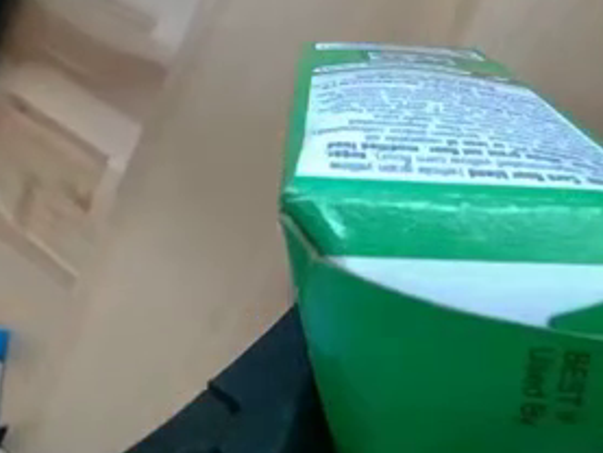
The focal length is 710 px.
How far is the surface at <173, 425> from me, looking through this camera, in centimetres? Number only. 6.8
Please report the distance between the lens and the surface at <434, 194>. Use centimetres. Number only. 6.2
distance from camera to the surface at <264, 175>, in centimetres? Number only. 25.4
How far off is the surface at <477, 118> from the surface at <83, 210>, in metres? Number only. 0.470
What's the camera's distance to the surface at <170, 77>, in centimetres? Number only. 28.2
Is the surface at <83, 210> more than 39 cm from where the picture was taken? Yep.
